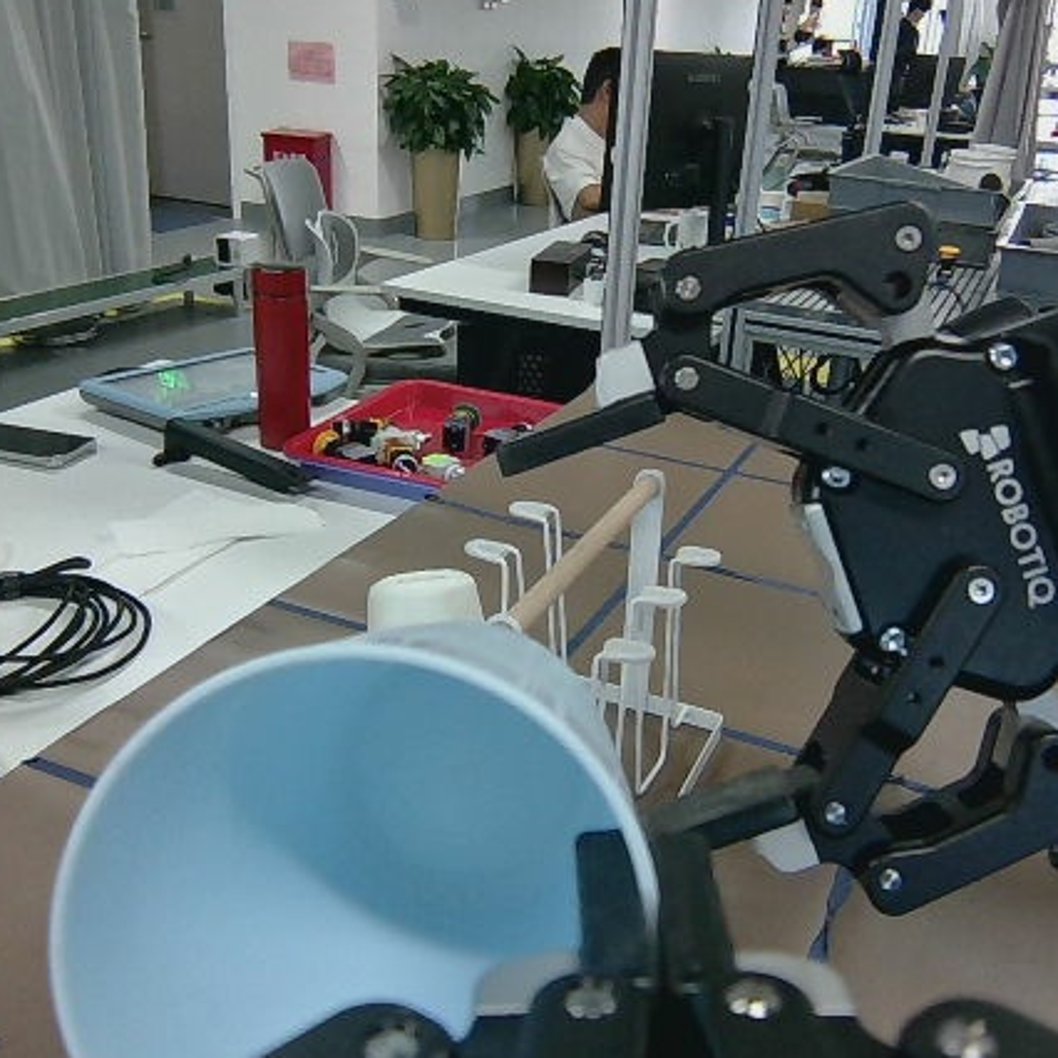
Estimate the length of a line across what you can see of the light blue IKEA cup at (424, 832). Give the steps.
Physical size ≈ 7.4 cm
Edges: (54, 898), (629, 797)
Apparent size = √((629 − 54)² + (898 − 797)²) = 584 px
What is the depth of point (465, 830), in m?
0.21
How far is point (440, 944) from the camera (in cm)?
20.2
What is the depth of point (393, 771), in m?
0.21
